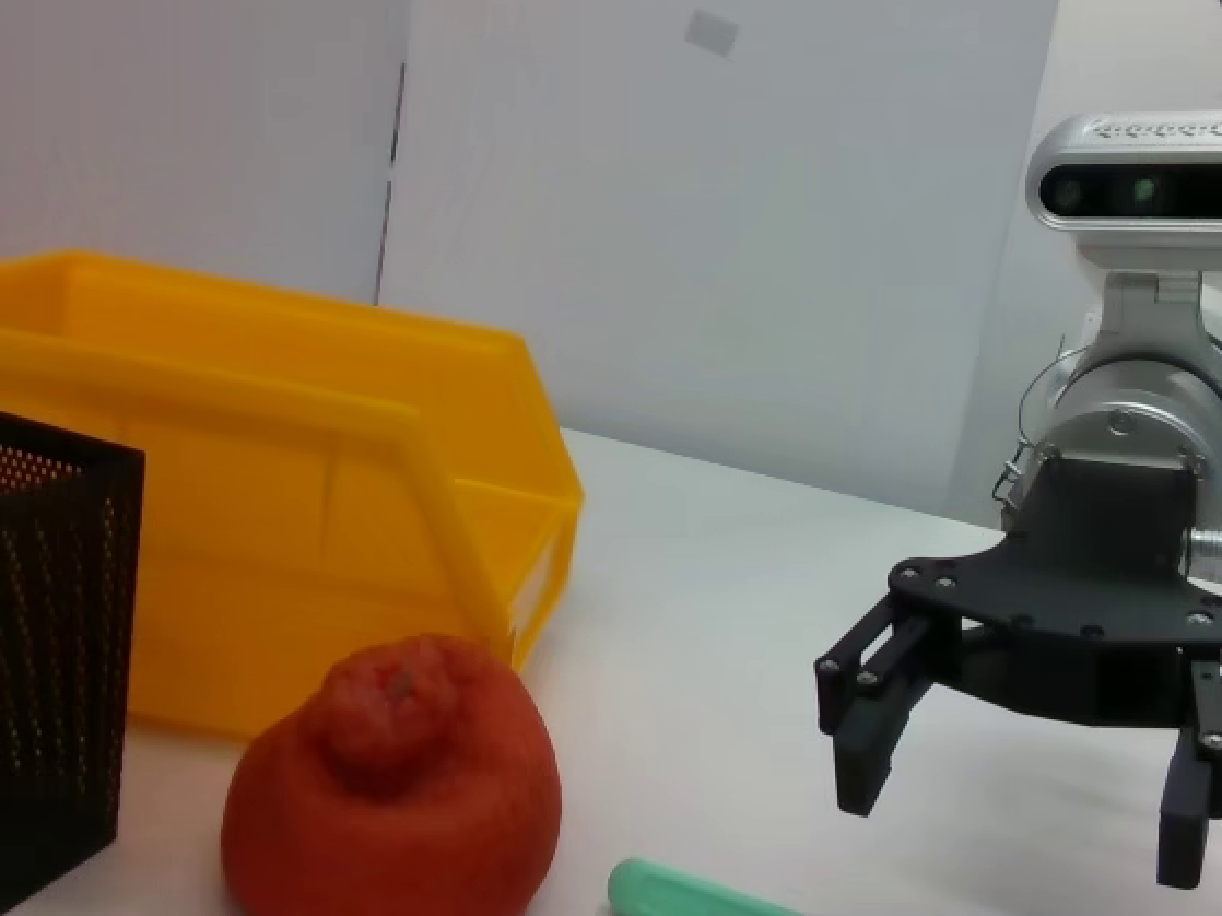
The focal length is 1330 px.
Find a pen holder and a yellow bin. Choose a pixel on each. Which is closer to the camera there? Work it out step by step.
Pen holder: at (71, 488), depth ≈ 31.5 cm
Yellow bin: at (361, 479), depth ≈ 39.2 cm
Depths: 31.5 < 39.2
Closer: pen holder
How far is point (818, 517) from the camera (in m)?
0.772
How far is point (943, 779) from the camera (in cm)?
48.3
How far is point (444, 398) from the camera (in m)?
0.516
